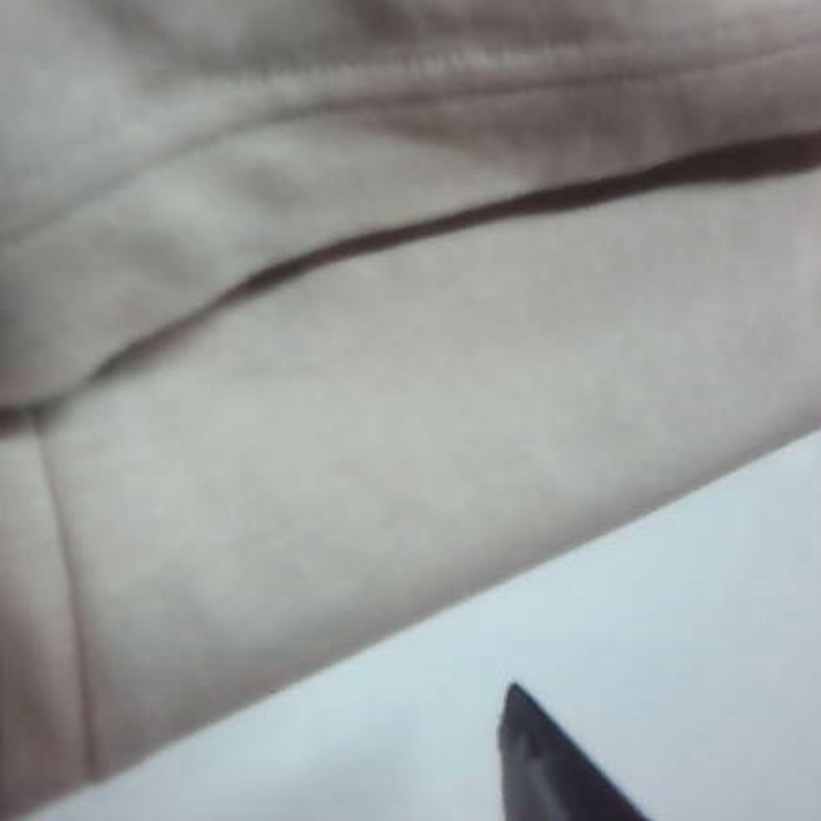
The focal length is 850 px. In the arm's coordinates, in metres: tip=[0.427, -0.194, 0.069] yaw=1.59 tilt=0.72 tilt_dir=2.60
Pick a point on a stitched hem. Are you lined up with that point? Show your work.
Stitched hem: pixel (27, 579)
Going straight down, the gripper lands at: (154, 672)
Offset right in the image ≈ -0.017 m
Offset up in the image ≈ 0.012 m
Image right, in the arm's axes = (cos(yaw), sin(yaw)) = (cos(1.59), sin(1.59)) = (-0.019, 1.000)
Image up, in the arm's axes = (-sin(yaw), cos(yaw)) = (-1.000, -0.019)
Move = offset right · image right + offset up · image up = -0.017 · (-0.019, 1.000) + 0.012 · (-1.000, -0.019) = (-0.012, -0.017) m
Target = tip + move = (0.427, -0.194) + (-0.012, -0.017) = (0.415, -0.211) m
Length of the move = √((-0.012)² + (-0.017)²) = 0.021 m
Lined up (within 0.02 m)? 0.021 ≥ 0.02, so no
